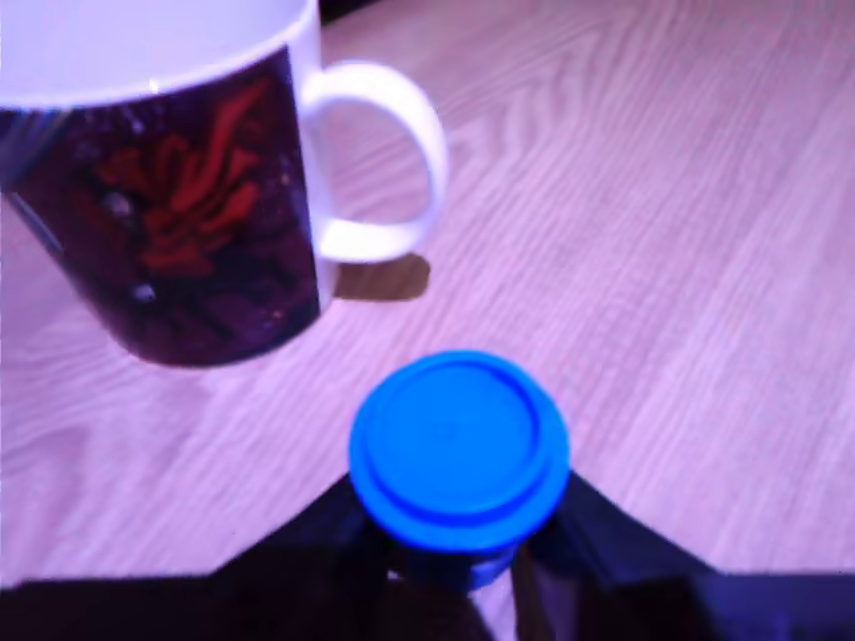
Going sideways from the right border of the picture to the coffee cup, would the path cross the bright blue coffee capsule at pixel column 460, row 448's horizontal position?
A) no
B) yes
B) yes
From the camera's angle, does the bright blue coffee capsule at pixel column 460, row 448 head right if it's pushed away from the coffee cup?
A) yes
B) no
A) yes
